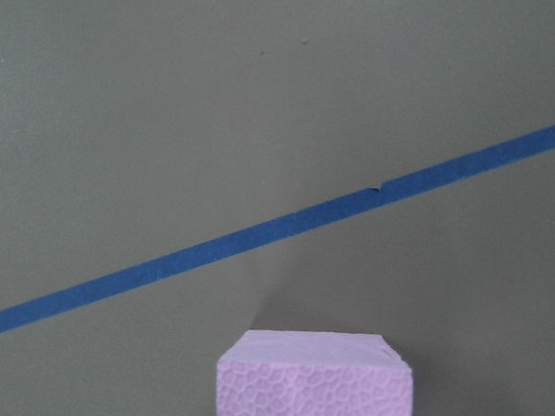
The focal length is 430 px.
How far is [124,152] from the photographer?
21.0 cm

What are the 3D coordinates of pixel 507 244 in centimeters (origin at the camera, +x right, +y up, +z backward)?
(10.3, -1.6, -19.3)

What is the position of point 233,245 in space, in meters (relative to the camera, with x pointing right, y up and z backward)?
(-0.021, -0.017, -0.202)

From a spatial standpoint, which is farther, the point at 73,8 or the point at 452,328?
the point at 73,8

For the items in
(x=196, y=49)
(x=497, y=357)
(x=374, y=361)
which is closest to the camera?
(x=374, y=361)

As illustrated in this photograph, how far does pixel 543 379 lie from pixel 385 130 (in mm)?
130

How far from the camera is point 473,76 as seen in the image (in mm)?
200

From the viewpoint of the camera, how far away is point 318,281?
198 millimetres

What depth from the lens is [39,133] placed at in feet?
0.699

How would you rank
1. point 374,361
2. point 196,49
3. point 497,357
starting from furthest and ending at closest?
point 196,49 > point 497,357 > point 374,361

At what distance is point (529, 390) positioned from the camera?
18.7 centimetres

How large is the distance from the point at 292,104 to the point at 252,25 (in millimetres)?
44

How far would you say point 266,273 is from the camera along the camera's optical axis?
20.0 cm

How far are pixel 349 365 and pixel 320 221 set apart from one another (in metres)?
0.079

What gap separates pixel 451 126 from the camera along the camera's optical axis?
0.199 metres

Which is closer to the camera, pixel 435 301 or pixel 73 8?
pixel 435 301

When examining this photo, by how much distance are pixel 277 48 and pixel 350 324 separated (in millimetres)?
134

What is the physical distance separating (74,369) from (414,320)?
0.521 feet

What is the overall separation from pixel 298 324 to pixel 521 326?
0.323 feet

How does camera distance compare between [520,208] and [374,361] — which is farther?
[520,208]

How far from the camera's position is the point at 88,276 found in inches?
8.11

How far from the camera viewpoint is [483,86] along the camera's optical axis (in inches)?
7.86

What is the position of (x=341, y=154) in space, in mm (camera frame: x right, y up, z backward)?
(30, 25, -202)
